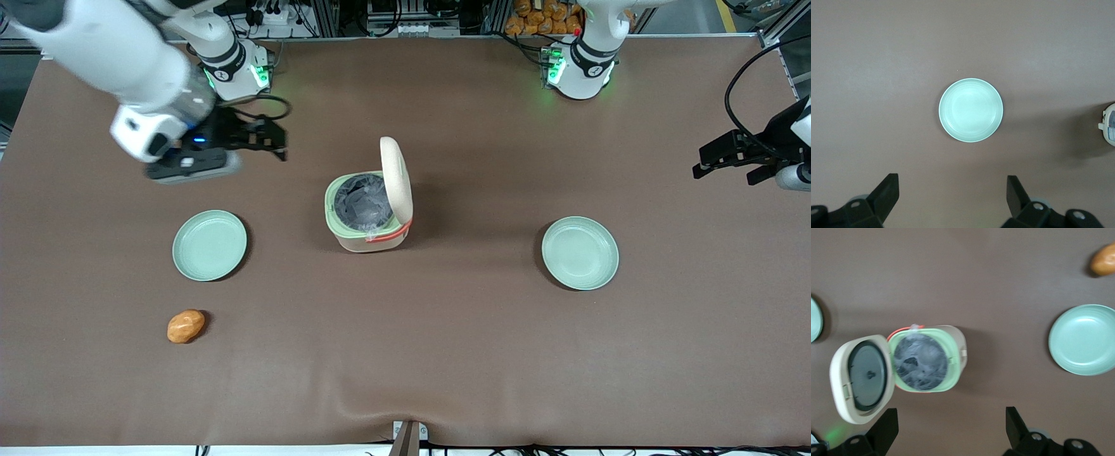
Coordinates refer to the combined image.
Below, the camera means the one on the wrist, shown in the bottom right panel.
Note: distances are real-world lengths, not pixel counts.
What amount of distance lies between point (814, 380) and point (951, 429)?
0.597 metres

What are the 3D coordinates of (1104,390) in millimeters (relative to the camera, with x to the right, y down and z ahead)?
(413, 143, 536)

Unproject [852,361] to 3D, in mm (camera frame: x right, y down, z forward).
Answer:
(-218, 38, 354)

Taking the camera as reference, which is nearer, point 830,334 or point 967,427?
point 967,427

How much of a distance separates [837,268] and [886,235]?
0.711 ft

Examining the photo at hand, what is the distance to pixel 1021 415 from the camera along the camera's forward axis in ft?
1.962

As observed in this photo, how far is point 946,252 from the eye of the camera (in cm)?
55.4

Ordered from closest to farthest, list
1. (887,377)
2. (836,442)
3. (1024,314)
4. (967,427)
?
(887,377)
(1024,314)
(967,427)
(836,442)

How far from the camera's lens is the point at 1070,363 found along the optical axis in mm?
530

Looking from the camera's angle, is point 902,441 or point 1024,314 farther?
point 902,441

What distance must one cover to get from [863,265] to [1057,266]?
611mm

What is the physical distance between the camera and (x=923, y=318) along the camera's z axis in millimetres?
604

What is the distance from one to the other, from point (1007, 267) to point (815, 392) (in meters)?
0.886

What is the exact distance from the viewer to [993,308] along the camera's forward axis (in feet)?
1.826

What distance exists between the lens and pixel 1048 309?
0.527 m

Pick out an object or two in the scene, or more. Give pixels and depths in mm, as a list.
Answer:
- roll (1104, 258): 437 mm

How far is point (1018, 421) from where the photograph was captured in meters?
0.113

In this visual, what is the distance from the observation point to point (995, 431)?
62.6 centimetres
